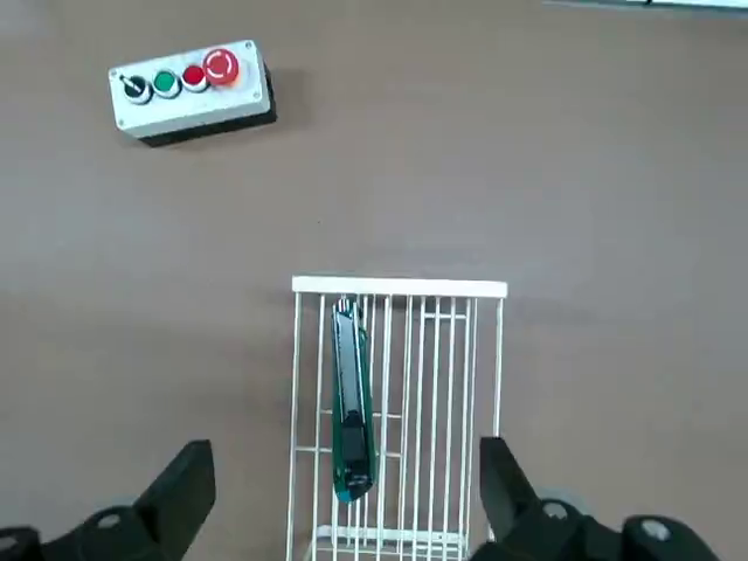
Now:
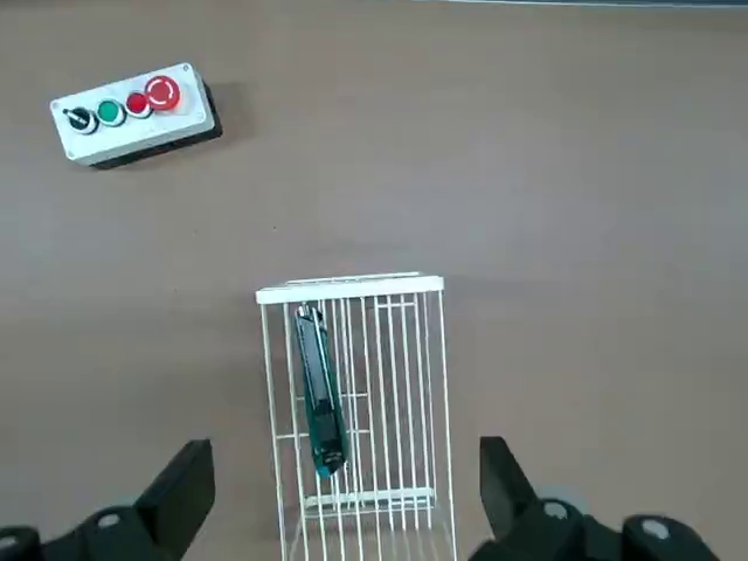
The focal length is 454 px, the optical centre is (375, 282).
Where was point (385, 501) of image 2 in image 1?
[408, 544]
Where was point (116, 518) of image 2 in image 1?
on the gripper
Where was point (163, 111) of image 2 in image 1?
[219, 86]
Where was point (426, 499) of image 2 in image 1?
[456, 548]
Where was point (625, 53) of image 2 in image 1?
[733, 60]
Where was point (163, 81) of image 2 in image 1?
[223, 54]
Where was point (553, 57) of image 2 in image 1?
[645, 62]
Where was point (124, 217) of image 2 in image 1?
[167, 197]
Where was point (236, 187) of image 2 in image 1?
[285, 175]
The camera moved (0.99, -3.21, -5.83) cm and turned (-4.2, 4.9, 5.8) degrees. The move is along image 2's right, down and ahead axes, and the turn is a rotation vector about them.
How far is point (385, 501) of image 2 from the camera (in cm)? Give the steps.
In image 1: (408, 544)
Lens distortion: small
With the camera's turn undone = (408, 544) rotated by (4.2, -4.9, -5.8) degrees = (392, 498)
Parallax in x = 392 - 385 = 7 px, too small to triangulate
Depth ≈ 62.0 cm
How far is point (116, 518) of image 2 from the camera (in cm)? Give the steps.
In image 1: it moves with the camera, so can't triangulate
Depth ≈ 9.7 cm
